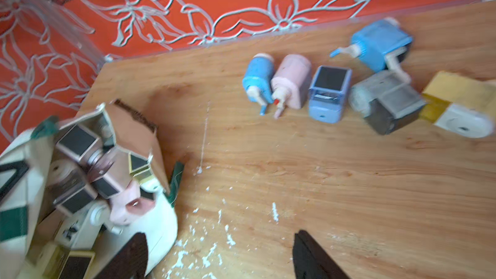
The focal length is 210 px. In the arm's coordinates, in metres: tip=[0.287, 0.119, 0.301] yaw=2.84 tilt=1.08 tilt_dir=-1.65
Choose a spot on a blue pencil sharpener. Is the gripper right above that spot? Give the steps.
Blue pencil sharpener: pixel (327, 91)
Spot straight below the gripper: (295, 262)
Offset right in the image ≈ 0.098 m
Offset up in the image ≈ 0.223 m
Image right, in the arm's axes = (cos(yaw), sin(yaw)) = (cos(2.84), sin(2.84)) = (-0.955, 0.297)
Image up, in the arm's axes = (-sin(yaw), cos(yaw)) = (-0.297, -0.955)
Move = offset right × image right + offset up × image up = 0.098 × (-0.955, 0.297) + 0.223 × (-0.297, -0.955) = (-0.160, -0.184) m
Goal = tip + move = (0.287, 0.119) + (-0.160, -0.184) = (0.127, -0.065) m
Length of the move = √((-0.160)² + (-0.184)²) = 0.244 m
Lined up (within 0.02 m)? 0.244 ≥ 0.02, so no
